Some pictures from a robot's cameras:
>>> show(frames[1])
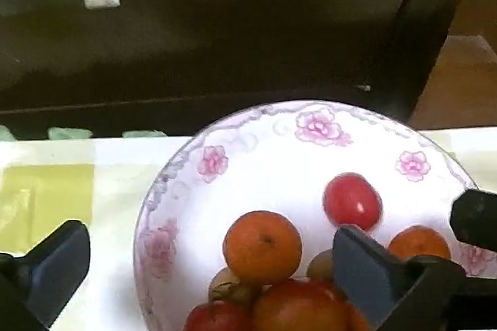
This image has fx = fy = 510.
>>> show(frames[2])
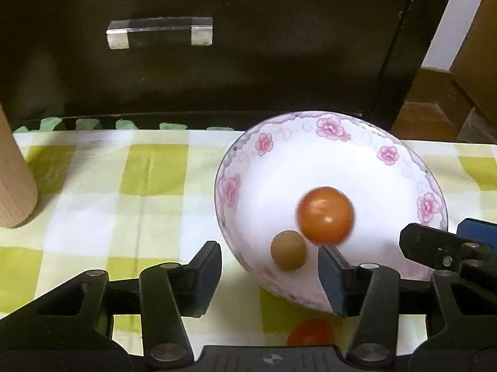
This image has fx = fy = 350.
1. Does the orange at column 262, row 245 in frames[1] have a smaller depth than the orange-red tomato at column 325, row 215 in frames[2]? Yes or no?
yes
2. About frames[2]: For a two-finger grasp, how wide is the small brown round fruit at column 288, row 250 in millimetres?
27 mm
